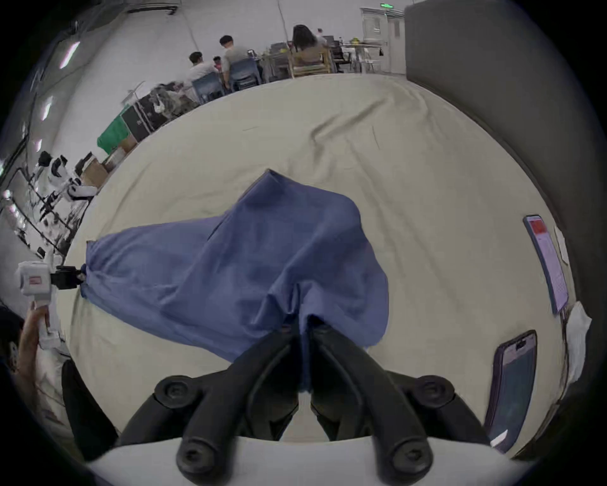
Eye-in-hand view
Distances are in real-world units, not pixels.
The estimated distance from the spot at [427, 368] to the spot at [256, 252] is 18.0 centimeters.
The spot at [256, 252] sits 15.7 centimeters from the camera.
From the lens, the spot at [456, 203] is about 17.2 centimeters away.
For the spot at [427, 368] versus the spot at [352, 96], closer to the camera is the spot at [427, 368].
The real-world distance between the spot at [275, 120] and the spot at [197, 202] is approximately 27.8 centimeters.
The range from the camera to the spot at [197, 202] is 24.5 centimeters.
